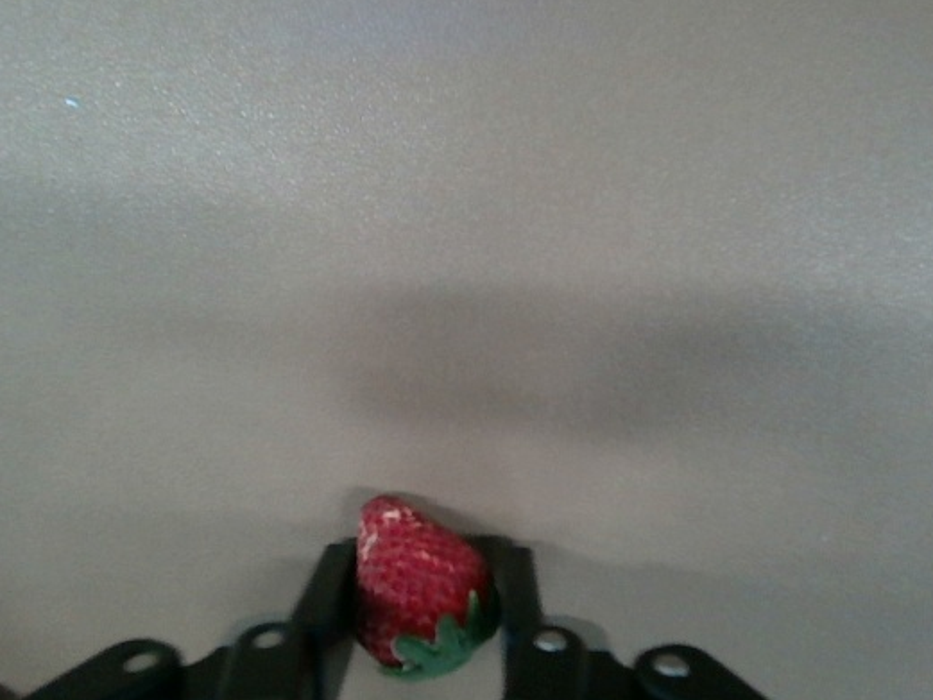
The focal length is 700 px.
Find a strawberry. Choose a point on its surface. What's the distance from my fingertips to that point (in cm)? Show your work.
Where the fingertips would meet: pixel (431, 588), depth: about 16.4 cm
Strawberry: pixel (427, 597), depth: about 13.8 cm
Ahead = object depth - fingertip depth = 13.8 - 16.4 = -2.6 cm
Right of the fingertips: about 0.1 cm
Down from the fingertips: about -0.8 cm
Straight-line distance = sqrt(ahead^2 + right^2 + down^2) = sqrt((-2.6)^2 + 0.1^2 + (-0.8)^2) = 2.7 cm
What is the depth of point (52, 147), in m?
0.141
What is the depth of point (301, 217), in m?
0.143
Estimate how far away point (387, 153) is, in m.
0.141
